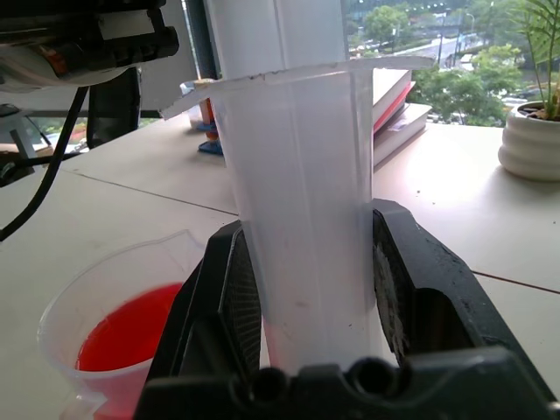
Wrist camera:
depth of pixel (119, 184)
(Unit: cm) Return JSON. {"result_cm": 51}
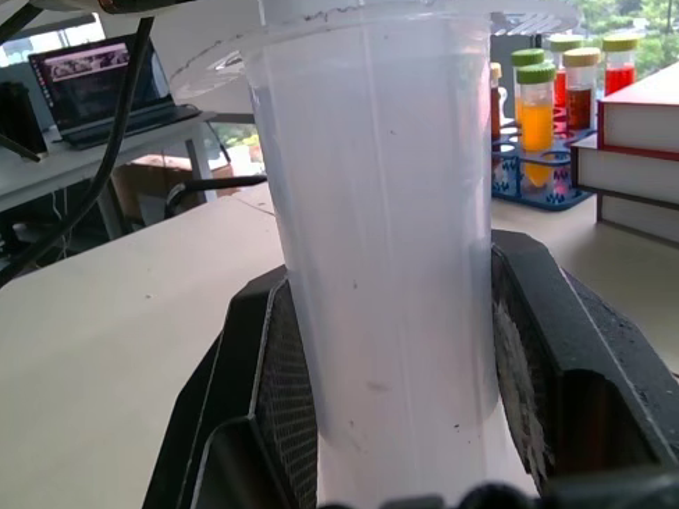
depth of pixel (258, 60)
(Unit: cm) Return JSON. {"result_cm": 7}
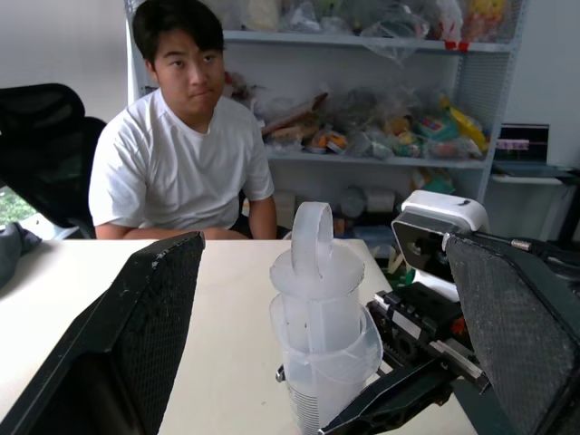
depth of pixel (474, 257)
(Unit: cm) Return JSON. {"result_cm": 9}
